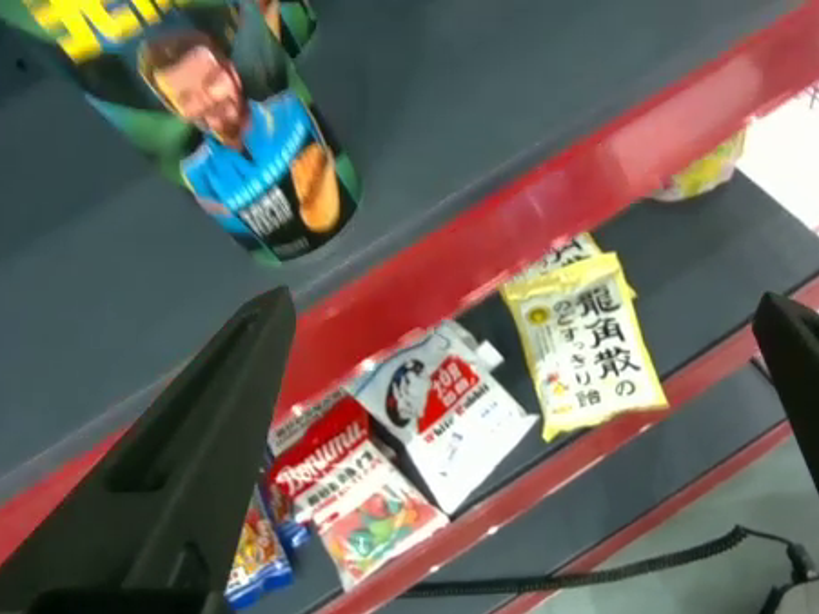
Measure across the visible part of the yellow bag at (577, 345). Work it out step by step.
Real size ≈ 12.4 cm
Opposite edges: (527, 361), (638, 328)
Size in pixels = √((638 - 527)² + (361 - 328)²) = 116 px
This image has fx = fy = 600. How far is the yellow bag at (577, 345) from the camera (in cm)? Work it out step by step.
Depth = focal length · real size / size in pixels = 600 · 12.4 / 116 = 64.1 cm
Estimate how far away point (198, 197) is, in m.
0.232
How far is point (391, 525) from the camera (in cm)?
61.8
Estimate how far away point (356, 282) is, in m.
0.263
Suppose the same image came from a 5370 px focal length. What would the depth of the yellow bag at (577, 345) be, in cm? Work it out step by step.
Depth = focal length · real size / size in pixels = 5370 · 12.4 / 116 = 574.0 cm
